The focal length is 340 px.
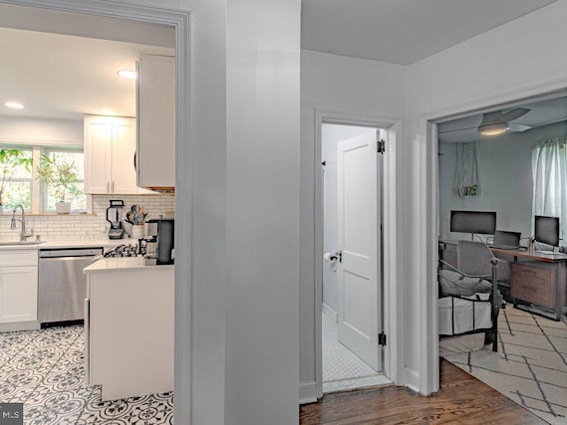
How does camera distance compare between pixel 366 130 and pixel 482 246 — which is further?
pixel 366 130

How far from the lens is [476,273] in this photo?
2767mm

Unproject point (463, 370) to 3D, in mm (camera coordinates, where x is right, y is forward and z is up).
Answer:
(1519, 2913, -1337)

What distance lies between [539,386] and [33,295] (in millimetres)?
4885

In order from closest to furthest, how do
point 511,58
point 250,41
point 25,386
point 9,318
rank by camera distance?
point 250,41 → point 511,58 → point 25,386 → point 9,318

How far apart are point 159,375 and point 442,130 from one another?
284 cm

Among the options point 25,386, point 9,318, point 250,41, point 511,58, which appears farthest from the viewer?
point 9,318

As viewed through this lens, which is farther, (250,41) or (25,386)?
(25,386)

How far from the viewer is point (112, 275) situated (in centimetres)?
235

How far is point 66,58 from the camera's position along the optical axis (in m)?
2.60

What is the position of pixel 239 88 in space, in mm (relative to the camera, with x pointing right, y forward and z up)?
(-218, 1672, 616)

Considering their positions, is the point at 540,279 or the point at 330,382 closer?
the point at 540,279

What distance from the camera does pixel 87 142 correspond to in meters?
4.14

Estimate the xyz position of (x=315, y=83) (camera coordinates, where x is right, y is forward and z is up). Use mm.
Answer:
(231, 2495, 950)

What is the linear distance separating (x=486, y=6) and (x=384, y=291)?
205 centimetres

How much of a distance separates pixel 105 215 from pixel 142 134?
8.72ft

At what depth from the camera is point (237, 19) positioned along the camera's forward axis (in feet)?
5.49

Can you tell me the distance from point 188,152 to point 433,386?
2.47 metres

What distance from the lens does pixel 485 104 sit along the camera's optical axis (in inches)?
86.1

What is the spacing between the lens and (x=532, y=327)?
2.41 meters

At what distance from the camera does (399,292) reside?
271cm

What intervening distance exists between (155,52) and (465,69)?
7.10ft

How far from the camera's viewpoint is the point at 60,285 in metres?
3.83
